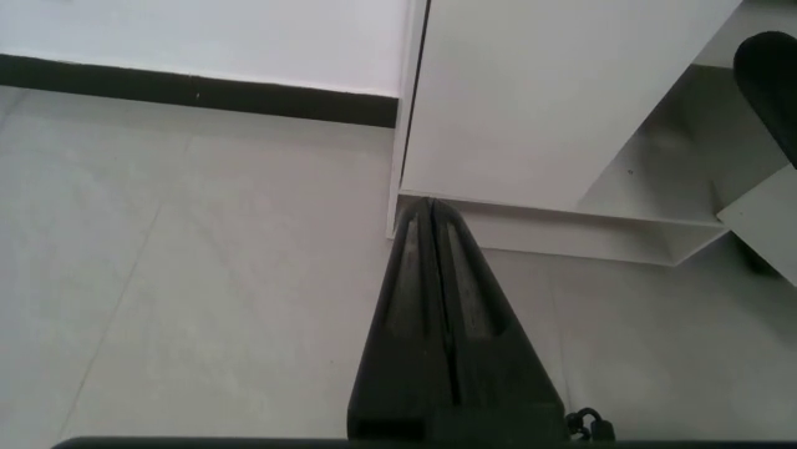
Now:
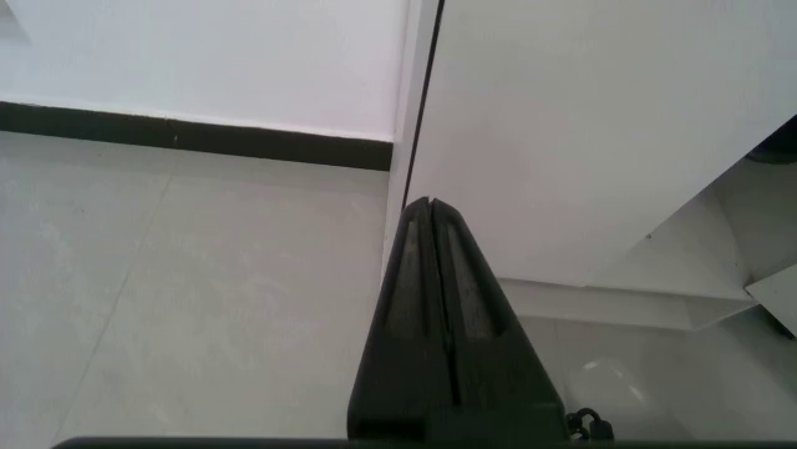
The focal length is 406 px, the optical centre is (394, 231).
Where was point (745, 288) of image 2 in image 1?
[716, 215]
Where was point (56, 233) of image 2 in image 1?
[92, 178]
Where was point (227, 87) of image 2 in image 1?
[247, 45]
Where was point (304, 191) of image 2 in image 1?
[316, 144]
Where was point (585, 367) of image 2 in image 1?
[574, 295]
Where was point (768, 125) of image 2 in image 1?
[713, 34]
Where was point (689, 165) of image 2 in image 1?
[652, 76]
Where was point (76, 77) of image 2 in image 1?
[110, 36]
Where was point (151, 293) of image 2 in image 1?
[180, 229]
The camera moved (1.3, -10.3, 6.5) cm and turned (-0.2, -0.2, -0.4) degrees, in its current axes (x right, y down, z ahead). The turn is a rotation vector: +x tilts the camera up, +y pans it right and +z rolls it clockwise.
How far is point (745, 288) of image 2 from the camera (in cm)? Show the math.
Match in image 1: (716, 215)
Lens distortion: too large to triangulate
Depth by eye ≈ 55.2 cm
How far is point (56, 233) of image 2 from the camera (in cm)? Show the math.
Match in image 1: (92, 178)
Lens distortion: small
Corrected for the turn = (92, 178) rotated by (0.2, 0.2, 0.4) degrees = (94, 175)
Shift in y = 175 − 233 = -58 px
Pixels from centre = 175 − 231 = -56 px
Depth = (focal length × move down − pixels from centre × move ahead) / shift = (406 × (-10.3) − (-56) × 6.5) / (-58) = (-4181.8 − (-364)) / (-58) = -3817.8 / (-58) = 65.8 cm
